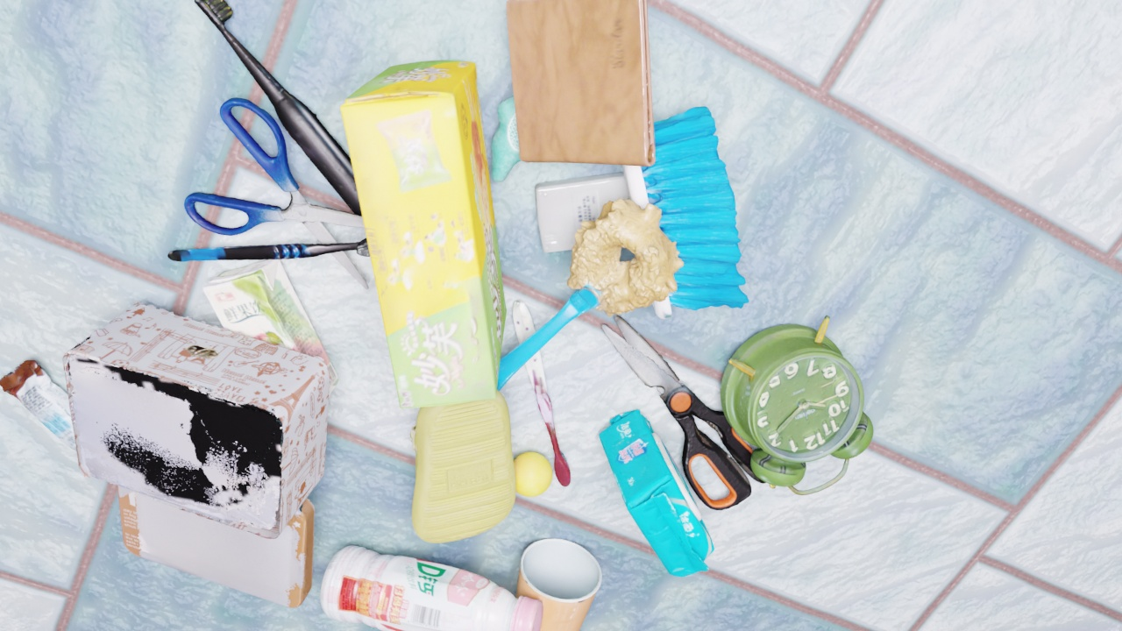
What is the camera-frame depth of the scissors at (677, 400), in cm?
72.6
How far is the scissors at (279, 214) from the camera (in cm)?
61.1
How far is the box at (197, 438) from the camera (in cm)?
66.0
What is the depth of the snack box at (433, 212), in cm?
56.8
